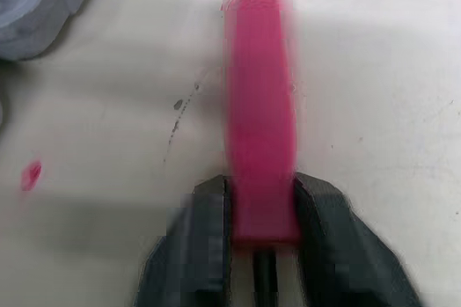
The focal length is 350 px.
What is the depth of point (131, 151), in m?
0.109
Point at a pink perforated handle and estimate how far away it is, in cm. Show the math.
Location: (260, 132)
Edge pixels: (228, 118), (294, 116)
Apparent size = sqrt((294 - 228)^2 + (118 - 116)^2) = 66 px
Real size: about 2.0 cm
Distance = focal length * real size / apparent size = 350 * 2.0 / 66 = 10.6 cm
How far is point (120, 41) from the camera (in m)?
0.124
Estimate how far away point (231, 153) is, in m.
0.100
